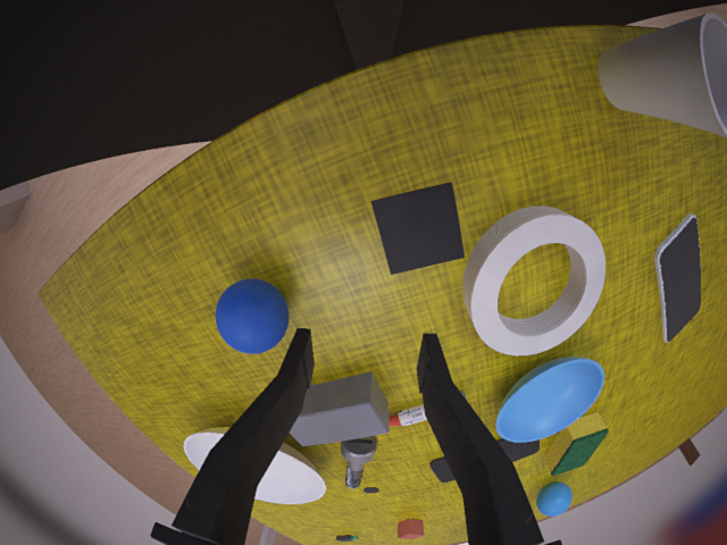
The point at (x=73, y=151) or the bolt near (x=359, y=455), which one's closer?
The bolt near (x=359, y=455).

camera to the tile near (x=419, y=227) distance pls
7.7 inches.

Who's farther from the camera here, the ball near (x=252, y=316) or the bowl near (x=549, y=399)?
The bowl.

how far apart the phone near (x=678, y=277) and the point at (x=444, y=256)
10.7 inches.

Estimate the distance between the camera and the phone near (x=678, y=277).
7.6 inches.

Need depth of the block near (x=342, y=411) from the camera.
8.9 inches.

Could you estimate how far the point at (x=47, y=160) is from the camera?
10.0 inches.

